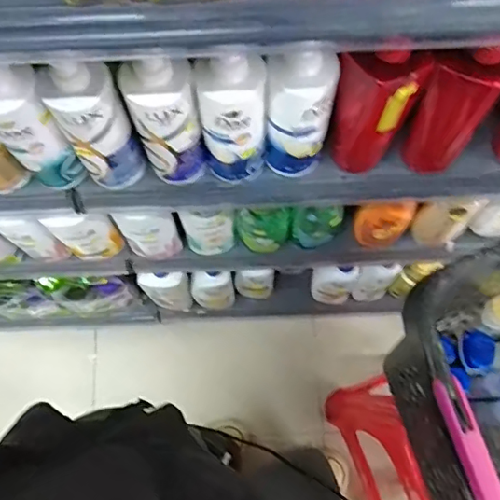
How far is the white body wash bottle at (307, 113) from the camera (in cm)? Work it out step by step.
Opposite edges: (304, 51), (301, 176)
True size: about 14.8 cm
Apparent size = sqrt((304 - 301)^2 + (176 - 51)^2) = 125 px
Focal length: about 520 px
Distance = focal length * true size / apparent size = 520 * 14.8 / 125 = 61.6 cm
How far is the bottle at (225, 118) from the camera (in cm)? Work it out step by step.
Opposite edges: (230, 55), (230, 182)
True size: about 15.2 cm
Apparent size = 182 - 55 = 127 px
Distance = focal length * true size / apparent size = 520 * 15.2 / 127 = 62.2 cm
